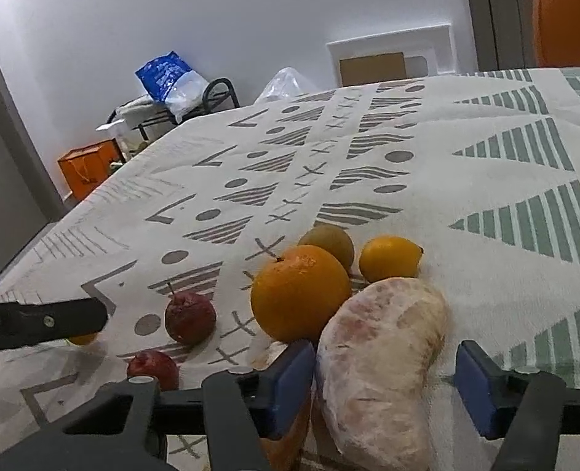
### hey which is further back, the spot at (110, 182) or the spot at (16, 29)
the spot at (16, 29)

### hey which is further back, the spot at (269, 56) or the spot at (238, 282)
the spot at (269, 56)

### hey which is further back, the spot at (305, 176) or the spot at (172, 26)
the spot at (172, 26)

### Work out how far the spot at (143, 32) is from the camera's viewpoint. In cm, please. Don't use digits.
one hundred ninety-two centimetres

